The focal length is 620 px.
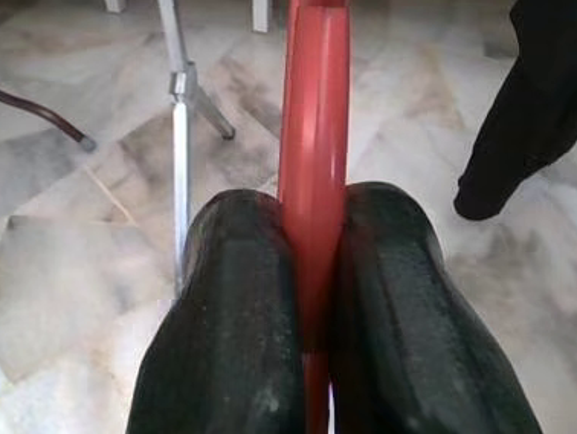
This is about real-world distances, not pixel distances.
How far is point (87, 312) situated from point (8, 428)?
0.197 m

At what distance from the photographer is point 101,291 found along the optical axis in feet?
3.300

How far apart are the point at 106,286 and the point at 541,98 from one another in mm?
702

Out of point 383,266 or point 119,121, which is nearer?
point 383,266

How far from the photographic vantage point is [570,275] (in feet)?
3.427

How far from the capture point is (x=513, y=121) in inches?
32.41

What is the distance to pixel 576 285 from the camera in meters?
1.034

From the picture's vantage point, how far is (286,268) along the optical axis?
0.073m

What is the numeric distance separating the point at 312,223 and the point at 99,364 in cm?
91.9

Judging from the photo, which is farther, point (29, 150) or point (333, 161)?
point (29, 150)

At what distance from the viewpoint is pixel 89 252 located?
1055mm

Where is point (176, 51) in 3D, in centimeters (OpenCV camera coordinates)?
(-15.2, -22.4, 82.7)

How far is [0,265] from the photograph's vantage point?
1035 millimetres

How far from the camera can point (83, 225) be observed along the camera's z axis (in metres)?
1.091

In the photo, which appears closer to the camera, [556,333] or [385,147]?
[556,333]

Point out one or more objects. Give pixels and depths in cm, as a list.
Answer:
- red bar (310, 101): 8.1 cm

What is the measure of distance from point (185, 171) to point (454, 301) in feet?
2.739

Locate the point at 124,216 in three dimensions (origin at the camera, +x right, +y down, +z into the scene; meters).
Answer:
(-0.294, -0.002, 1.108)
